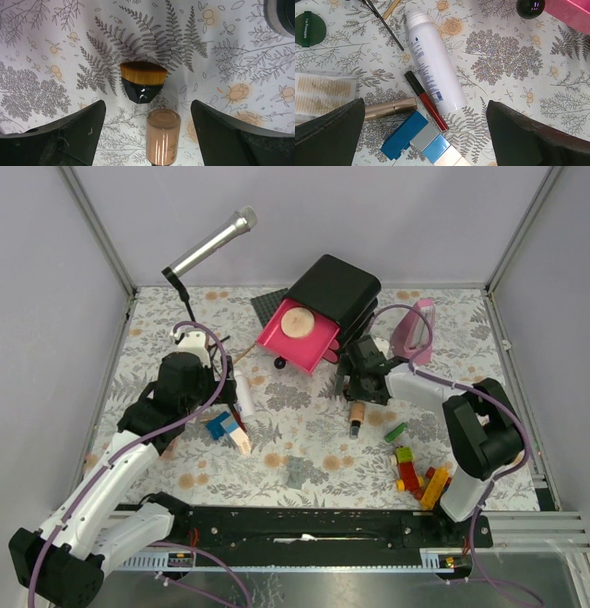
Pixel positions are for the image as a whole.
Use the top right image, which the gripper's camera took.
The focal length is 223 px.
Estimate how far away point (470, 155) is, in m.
0.332
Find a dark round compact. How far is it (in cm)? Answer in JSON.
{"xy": [307, 29], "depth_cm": 32.1}
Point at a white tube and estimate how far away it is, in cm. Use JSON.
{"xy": [435, 74], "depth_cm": 30.2}
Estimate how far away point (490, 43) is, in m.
0.359
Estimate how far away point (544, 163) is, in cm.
7.9
